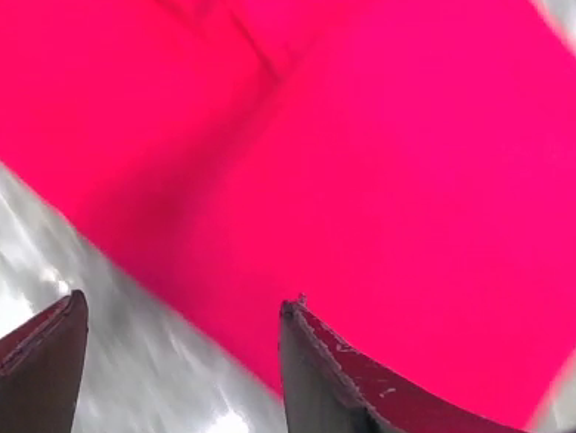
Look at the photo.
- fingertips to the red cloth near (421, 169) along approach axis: 11.3 centimetres
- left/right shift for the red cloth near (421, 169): 10.3 centimetres right
